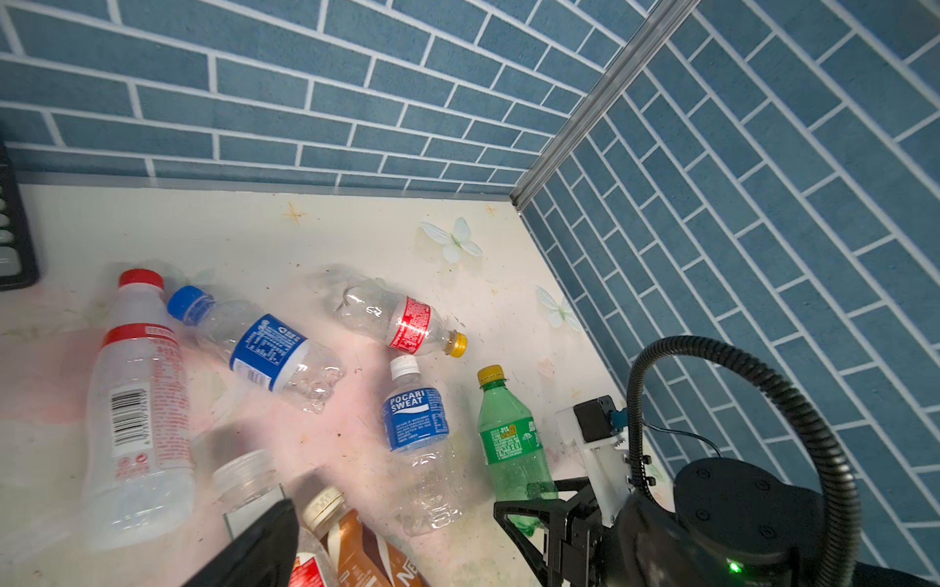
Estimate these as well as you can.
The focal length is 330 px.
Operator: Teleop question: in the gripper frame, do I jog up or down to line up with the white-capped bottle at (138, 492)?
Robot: Down.
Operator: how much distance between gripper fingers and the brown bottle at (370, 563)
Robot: ~225 mm.
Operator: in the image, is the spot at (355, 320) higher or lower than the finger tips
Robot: Higher.
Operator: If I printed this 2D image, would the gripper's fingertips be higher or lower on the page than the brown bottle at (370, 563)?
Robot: Higher.
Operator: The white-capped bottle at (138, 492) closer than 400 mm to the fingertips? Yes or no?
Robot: Yes.
